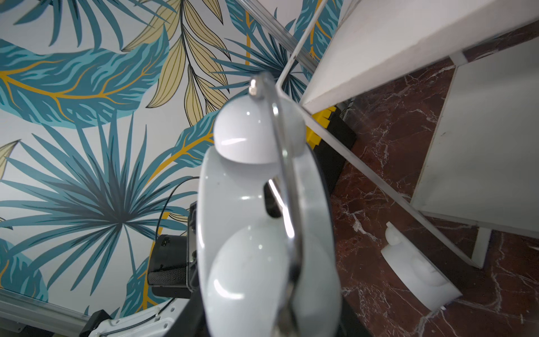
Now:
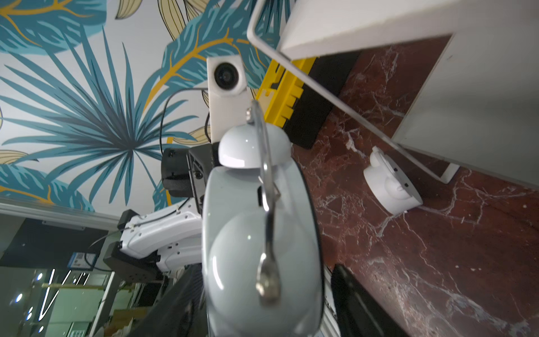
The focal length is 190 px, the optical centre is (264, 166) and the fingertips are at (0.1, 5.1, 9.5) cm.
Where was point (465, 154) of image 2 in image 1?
[499, 217]
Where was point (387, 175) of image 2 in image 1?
[412, 252]
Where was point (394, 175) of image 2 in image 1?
[419, 253]
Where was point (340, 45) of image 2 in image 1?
[367, 82]
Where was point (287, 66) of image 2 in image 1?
[307, 119]
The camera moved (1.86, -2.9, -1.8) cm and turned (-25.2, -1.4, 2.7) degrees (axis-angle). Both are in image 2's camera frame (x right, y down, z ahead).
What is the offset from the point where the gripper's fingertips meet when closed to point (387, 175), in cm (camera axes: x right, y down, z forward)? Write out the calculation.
Same point in image 1: (412, 252)
Lens distortion: small
With the camera's turn undone = (412, 252) rotated by (25.2, 1.4, -2.7) degrees = (409, 157)
Shift in x = 409 − 387 = 22 px
Pixels from centre = 409 − 264 = 145 px
Depth = (focal length × move right − pixels from centre × move ahead) / shift = (190 × 1.86 − 145 × (-1.8)) / 22 = (353.4 − (-261)) / 22 = 614.4 / 22 = 27.9 cm
Right of the camera = (x − centre x) × depth / focal length = (387 − 264) × 27.9 / 190 = 18.1 cm
Down from the camera = (y − centre y) × depth / focal length = (175 − 166) × 27.9 / 190 = 1.3 cm
From the fingertips = (right, down, depth) − fingertips = (18.1, 1.3, 27.9) − (0.1, 5.1, 9.5) = (18.0, -3.8, 18.4) cm
Between the fingers? no
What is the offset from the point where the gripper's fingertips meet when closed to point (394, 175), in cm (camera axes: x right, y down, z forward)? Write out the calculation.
Same point in image 1: (419, 253)
Lens distortion: small, but non-square pixels can throw off triangulation
Estimated depth ≈ 27.1 cm
Right of the camera = (x − centre x) × depth / focal length = (394 − 264) × 27.1 / 190 = 18.5 cm
Down from the camera = (y − centre y) × depth / focal length = (175 − 166) × 27.1 / 190 = 1.3 cm
From the fingertips = (right, down, depth) − fingertips = (18.5, 1.3, 27.1) − (0.1, 5.1, 9.5) = (18.4, -3.8, 17.6) cm
Between the fingers? no
